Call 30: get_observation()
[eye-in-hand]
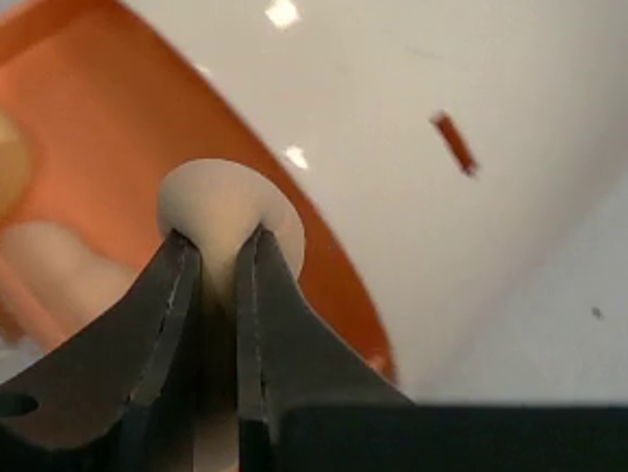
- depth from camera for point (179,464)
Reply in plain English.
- It's roughly 10.0 cm from the lens.
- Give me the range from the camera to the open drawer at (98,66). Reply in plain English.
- About 33.4 cm from the camera.
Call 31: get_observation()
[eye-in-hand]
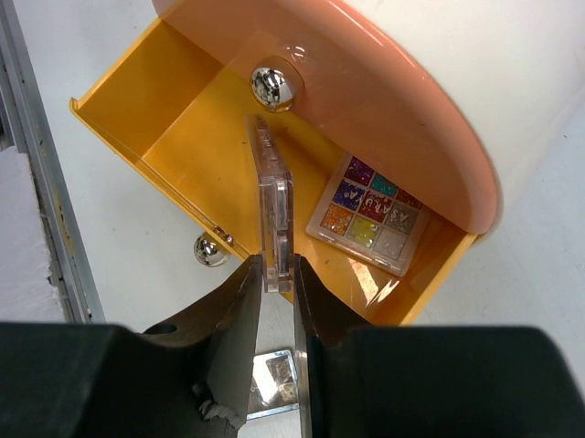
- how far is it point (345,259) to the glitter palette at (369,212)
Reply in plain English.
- 3.6 cm
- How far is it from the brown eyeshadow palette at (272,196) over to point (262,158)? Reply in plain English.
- About 2.7 cm.
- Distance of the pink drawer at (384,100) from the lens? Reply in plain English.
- I'd say 12.3 cm.
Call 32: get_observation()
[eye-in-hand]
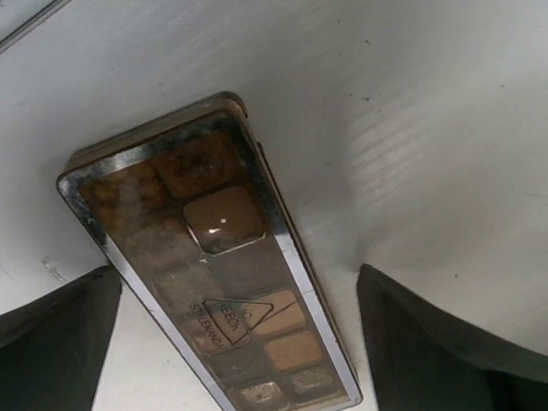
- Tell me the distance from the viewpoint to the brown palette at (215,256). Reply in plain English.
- About 13.7 cm.
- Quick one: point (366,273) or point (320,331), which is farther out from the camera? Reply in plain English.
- Point (320,331).
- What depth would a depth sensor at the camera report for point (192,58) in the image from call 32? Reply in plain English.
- Maybe 11.3 cm.
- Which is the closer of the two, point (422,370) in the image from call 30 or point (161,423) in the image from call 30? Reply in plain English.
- Point (161,423) in the image from call 30 is the nearer one.
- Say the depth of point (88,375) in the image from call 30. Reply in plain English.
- 8.4 cm or so.
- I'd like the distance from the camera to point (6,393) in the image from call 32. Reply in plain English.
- Maybe 7.7 cm.
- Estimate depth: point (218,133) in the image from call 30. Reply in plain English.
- The depth is 33.3 cm.
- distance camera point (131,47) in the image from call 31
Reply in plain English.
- 20.8 cm or so.
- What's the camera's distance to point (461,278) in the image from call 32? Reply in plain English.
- Approximately 16.0 cm.
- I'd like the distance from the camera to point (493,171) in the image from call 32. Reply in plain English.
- 13.8 cm.
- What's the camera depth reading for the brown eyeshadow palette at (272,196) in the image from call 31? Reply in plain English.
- Around 13.9 cm.
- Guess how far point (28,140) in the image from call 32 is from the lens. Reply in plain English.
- I'd estimate 12.0 cm.
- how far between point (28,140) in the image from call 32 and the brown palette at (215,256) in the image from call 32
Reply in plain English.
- I'd say 6.0 cm.
